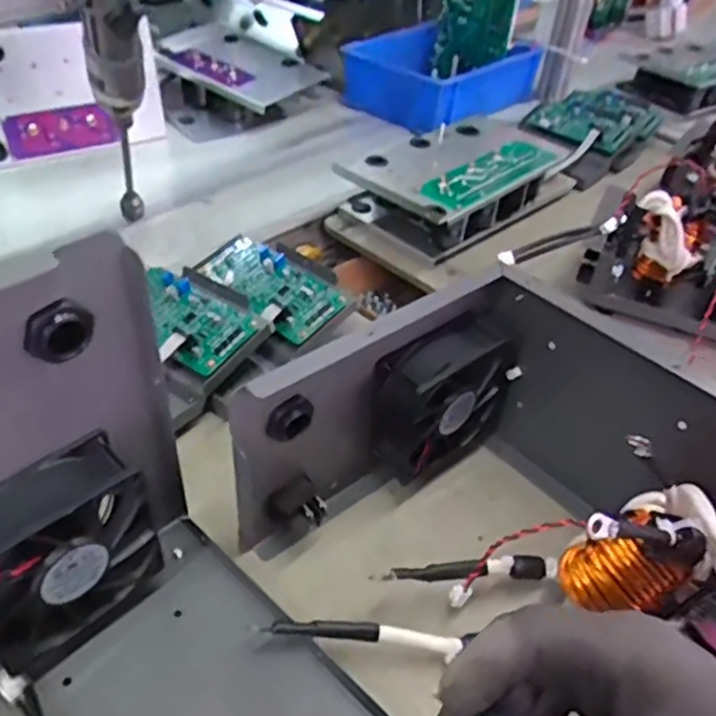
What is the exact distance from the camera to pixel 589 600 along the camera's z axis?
1.189ft

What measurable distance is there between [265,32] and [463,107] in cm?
35.8

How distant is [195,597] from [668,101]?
1126 millimetres

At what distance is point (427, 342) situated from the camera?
424mm

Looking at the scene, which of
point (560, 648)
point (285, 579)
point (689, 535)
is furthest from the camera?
point (285, 579)

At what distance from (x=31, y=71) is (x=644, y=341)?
759 mm

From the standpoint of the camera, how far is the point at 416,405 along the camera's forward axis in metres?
0.400

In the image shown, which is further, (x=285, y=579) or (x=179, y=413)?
(x=179, y=413)

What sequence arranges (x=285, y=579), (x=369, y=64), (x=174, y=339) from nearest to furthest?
(x=285, y=579) → (x=174, y=339) → (x=369, y=64)

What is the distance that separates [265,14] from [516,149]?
43.5cm

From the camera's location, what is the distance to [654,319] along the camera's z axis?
65.8 cm

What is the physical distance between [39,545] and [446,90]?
0.805 m

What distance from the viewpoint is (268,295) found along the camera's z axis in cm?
58.7

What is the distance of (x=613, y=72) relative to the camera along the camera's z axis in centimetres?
110.9

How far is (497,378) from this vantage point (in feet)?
1.546

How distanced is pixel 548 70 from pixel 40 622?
112.2 cm

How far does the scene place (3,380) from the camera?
28.9 cm

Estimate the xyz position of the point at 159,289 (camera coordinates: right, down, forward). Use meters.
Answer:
(-0.169, -0.058, 0.562)

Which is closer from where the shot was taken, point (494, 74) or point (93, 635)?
point (93, 635)

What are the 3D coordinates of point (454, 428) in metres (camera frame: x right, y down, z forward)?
(0.066, 0.048, 0.447)

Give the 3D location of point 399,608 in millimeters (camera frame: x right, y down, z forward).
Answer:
(26, 157, 413)

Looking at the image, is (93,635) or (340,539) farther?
(340,539)

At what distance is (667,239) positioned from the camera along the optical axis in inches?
23.96
